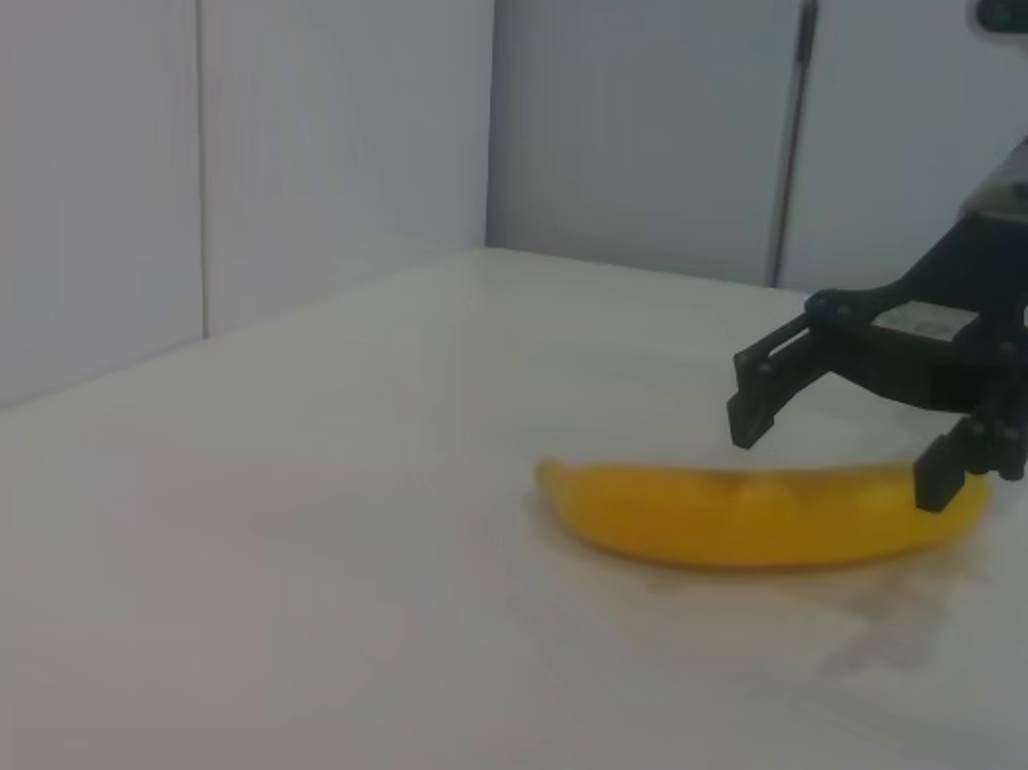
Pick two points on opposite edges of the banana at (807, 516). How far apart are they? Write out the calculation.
Physical size ≈ 17.8 cm
Edges: (556, 514), (978, 518)
Size in pixels = √((978 - 556)² + (518 - 514)²) = 422 px
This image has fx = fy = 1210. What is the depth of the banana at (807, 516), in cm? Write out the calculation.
Depth = focal length × physical size / size in pixels = 1210 × 17.8 / 422 = 51.0 cm
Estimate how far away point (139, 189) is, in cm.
68.9
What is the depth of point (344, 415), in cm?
62.4
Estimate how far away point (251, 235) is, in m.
0.783
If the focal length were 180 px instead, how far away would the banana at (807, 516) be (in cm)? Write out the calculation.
Depth = focal length × physical size / size in pixels = 180 × 17.8 / 422 = 7.6 cm
